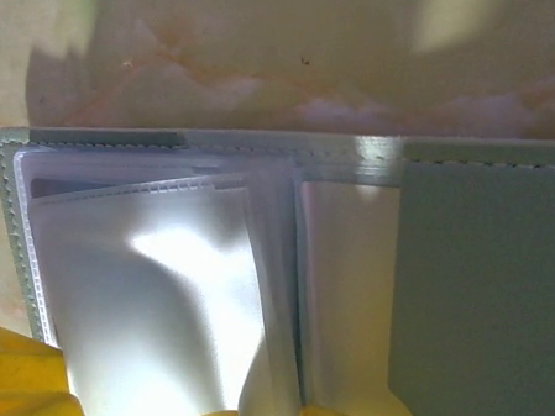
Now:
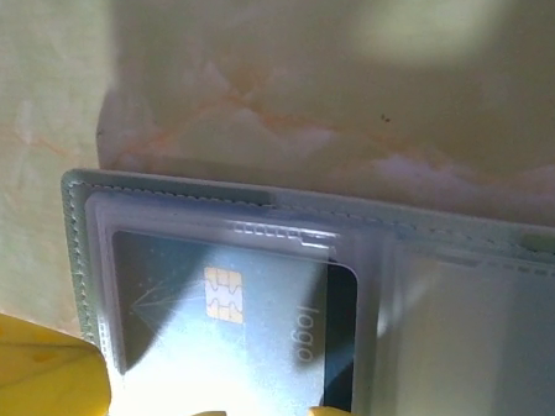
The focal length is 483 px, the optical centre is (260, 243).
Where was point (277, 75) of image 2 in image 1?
[202, 26]
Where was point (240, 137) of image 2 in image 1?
[171, 93]
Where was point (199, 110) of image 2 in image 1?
[132, 69]
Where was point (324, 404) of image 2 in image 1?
moved
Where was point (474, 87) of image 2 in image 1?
[386, 20]
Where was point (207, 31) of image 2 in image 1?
out of view
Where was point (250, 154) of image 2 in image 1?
[181, 110]
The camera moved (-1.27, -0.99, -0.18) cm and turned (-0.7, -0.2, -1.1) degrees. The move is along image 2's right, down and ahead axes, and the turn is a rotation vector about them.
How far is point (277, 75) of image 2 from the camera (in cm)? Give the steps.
In image 1: (202, 26)
Lens distortion: small
With the camera's turn undone = (202, 26) rotated by (0.7, 0.2, 1.1) degrees = (208, 18)
Disparity in x = 208 − 277 = -69 px
Pixels from centre = 208 − 260 = -52 px
Depth = (focal length × move right − pixels from centre × move ahead) / disparity = (483 × (-1.27) − (-52) × (-0.18)) / (-69) = (-613.41 − 9.36) / (-69) = -622.77 / (-69) = 9.0 cm
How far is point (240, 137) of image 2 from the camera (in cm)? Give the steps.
In image 1: (171, 93)
Lens distortion: small
With the camera's turn undone = (171, 93) rotated by (0.7, 0.2, 1.1) degrees = (175, 85)
Disparity in x = 175 − 240 = -65 px
Pixels from centre = 175 − 260 = -85 px
Depth = (focal length × move right − pixels from centre × move ahead) / disparity = (483 × (-1.27) − (-85) × (-0.18)) / (-65) = (-613.41 − 15.3) / (-65) = -628.71 / (-65) = 9.7 cm
